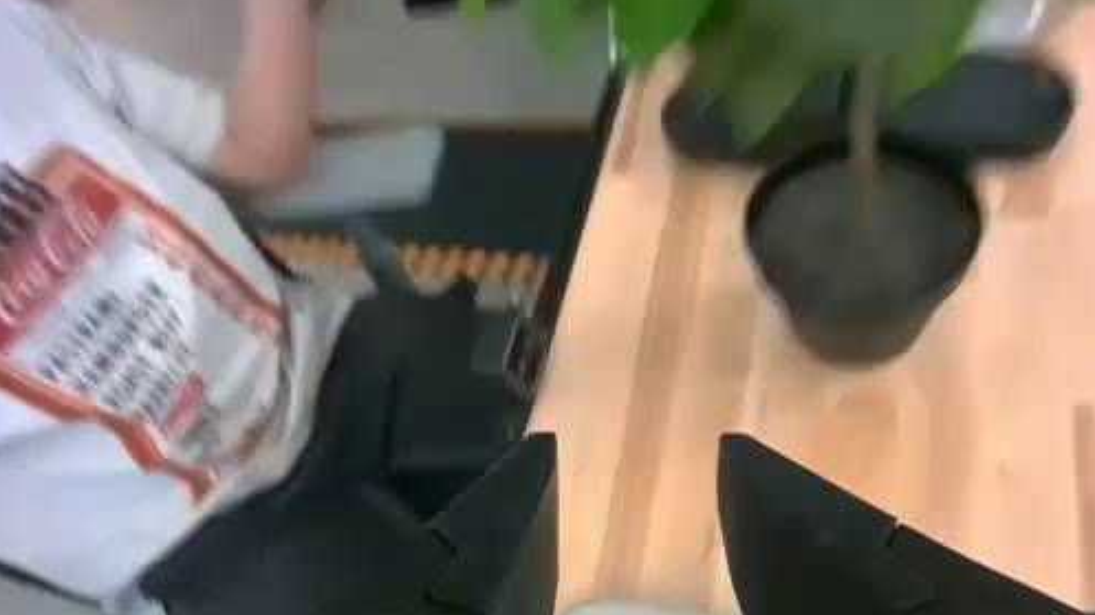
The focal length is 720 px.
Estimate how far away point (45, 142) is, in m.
0.500
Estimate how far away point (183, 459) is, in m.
0.575
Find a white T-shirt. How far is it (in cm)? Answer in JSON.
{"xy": [109, 347], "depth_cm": 52.5}
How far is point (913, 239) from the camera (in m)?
0.372
